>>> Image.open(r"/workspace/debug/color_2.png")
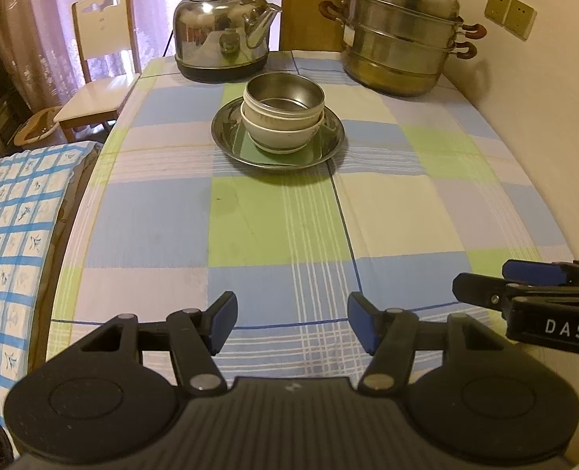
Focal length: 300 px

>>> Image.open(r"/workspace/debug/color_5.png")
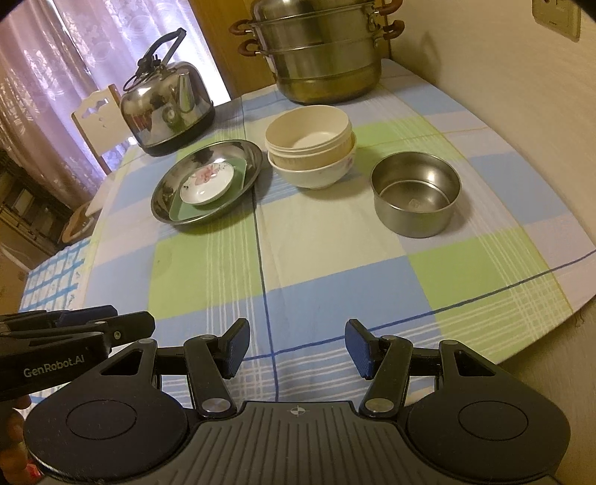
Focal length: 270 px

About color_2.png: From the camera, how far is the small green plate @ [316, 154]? From where the picture was taken, the small green plate @ [316, 154] is about 44.4 cm away.
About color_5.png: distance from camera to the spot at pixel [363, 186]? Seen from the camera, the spot at pixel [363, 186] lies at a depth of 37.9 cm.
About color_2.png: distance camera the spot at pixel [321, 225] The z-distance from the camera to the spot at pixel [321, 225] is 38.2 cm.
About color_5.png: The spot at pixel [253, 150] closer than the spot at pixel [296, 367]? no
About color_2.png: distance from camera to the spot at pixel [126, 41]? The spot at pixel [126, 41] lies at roughly 113.0 cm from the camera.
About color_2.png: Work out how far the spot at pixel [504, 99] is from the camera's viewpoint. Seen from the camera, the spot at pixel [504, 99] lies at a depth of 51.6 cm.
